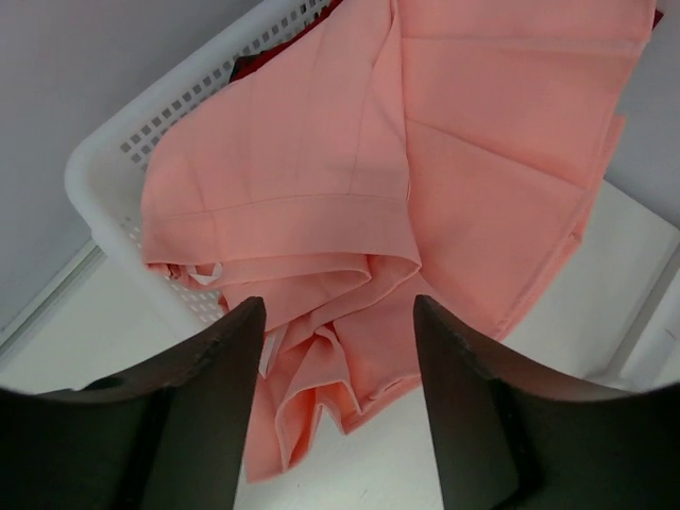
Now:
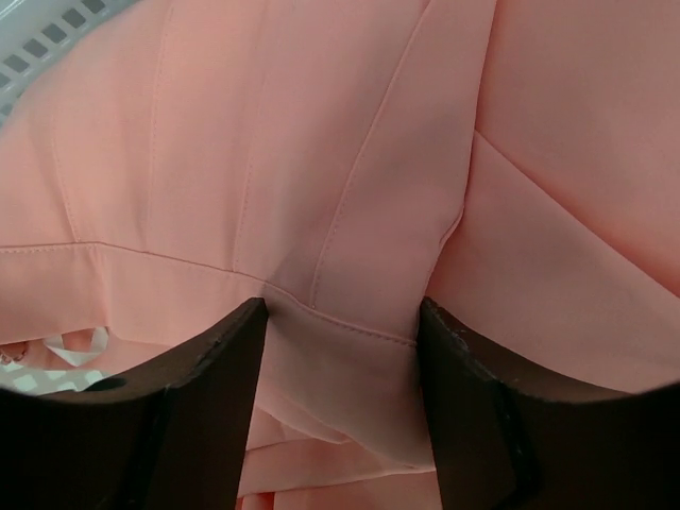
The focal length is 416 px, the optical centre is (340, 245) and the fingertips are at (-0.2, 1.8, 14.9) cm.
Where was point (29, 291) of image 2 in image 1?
[183, 239]
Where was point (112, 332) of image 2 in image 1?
[226, 261]
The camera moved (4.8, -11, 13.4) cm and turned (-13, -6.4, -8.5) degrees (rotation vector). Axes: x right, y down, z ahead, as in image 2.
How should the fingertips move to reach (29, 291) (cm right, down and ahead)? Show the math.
Same point in image 1: (183, 239)
Lens distortion: small
Without the rotation = (183, 239) rotated by (13, 6.4, 8.5) degrees = (239, 125)
Shift in x = 239 − 29 = 210 px
Pixels from centre = 239 − 340 = -101 px
Depth = (focal length × move right − pixels from centre × move ahead) ÷ shift = (416 × 4.8 − (-101) × 13.4) ÷ 210 = (1996.8 − (-1353.4)) ÷ 210 = 3350.2 ÷ 210 = 16.0 cm
Right of the camera ≈ -12.2 cm
Down from the camera ≈ 1.9 cm
Offset = (right, down, depth) − fingertips = (-12.2, 1.9, 16.0) − (-0.2, 1.8, 14.9) = (-12.0, 0.1, 1.1) cm
Would closing now pinch that exact spot? no
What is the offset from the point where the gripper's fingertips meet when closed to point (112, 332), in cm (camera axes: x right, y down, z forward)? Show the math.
Same point in image 1: (226, 261)
Lens distortion: small
Without the rotation = (226, 261) rotated by (13, 6.4, 8.5) degrees = (279, 153)
Shift in y = 153 − 332 = -179 px
Pixels from centre = 153 − 245 = -92 px
Depth = (focal length × move down − pixels from centre × move ahead) ÷ shift = (416 × (-11) − (-92) × 13.4) ÷ (-179) = (-4576 − (-1232.8)) ÷ (-179) = -3343.2 ÷ (-179) = 18.7 cm
Right of the camera ≈ -10.4 cm
Down from the camera ≈ 4.0 cm
Offset = (right, down, depth) − fingertips = (-10.4, 4.0, 18.7) − (-0.2, 1.8, 14.9) = (-10.2, 2.2, 3.8) cm
Would closing now pinch that exact spot? no
